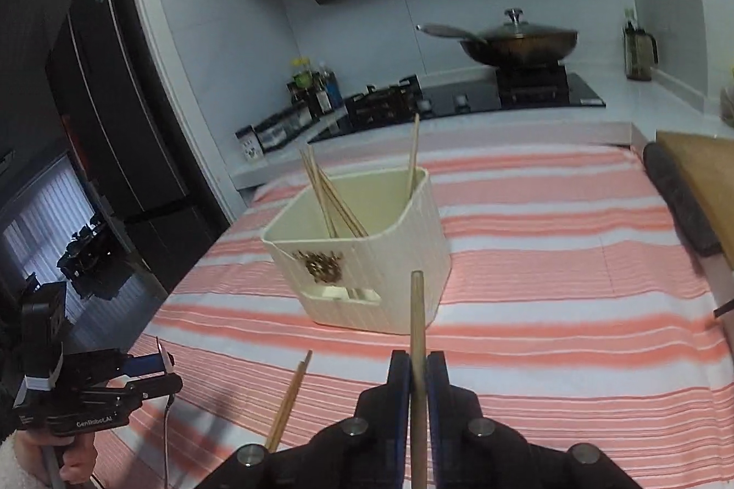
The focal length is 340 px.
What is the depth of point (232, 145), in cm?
86.3
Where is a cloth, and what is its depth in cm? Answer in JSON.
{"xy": [578, 325], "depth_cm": 28.9}
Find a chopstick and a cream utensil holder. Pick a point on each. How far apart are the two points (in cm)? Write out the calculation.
Chopstick: pixel (282, 417), depth ~ 29.4 cm
Cream utensil holder: pixel (352, 283), depth ~ 30.7 cm
Difference in the image plane ~ 15.3 cm
Depth difference = 30.7 - 29.4 = 1.3 cm
Distance = sqrt(difference in the image plane**2 + depth difference**2) = sqrt(15.3**2 + 1.3**2) = 15.4 cm
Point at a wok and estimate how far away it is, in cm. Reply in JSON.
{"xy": [514, 45], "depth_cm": 61.4}
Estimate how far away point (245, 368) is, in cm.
35.9
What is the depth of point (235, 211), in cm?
89.6
